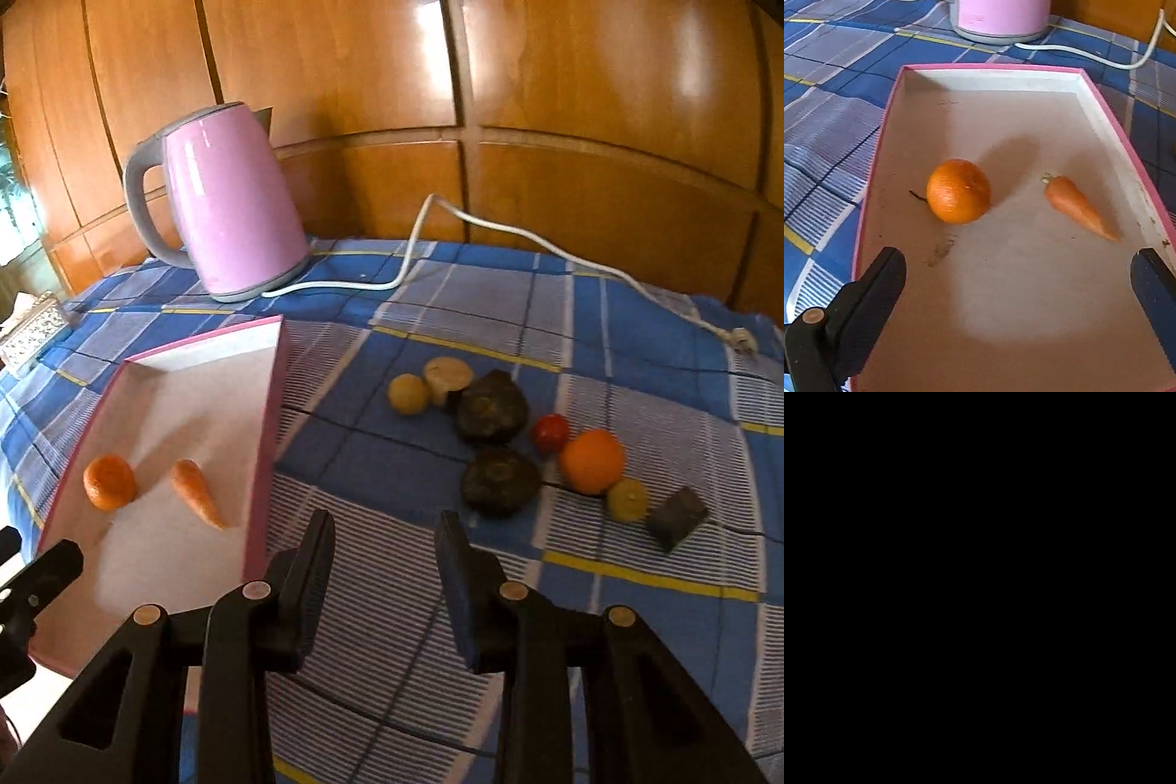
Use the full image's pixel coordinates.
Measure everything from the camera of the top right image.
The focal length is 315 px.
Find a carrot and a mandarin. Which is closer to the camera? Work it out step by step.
Carrot: at (1079, 208), depth ≈ 20.3 cm
Mandarin: at (958, 190), depth ≈ 17.8 cm
Comparison: 17.8 < 20.3
Closer: mandarin
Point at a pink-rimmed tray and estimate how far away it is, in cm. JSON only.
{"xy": [1127, 143], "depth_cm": 24.0}
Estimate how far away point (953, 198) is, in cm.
17.7
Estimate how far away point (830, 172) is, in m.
0.217
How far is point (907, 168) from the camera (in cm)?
22.9
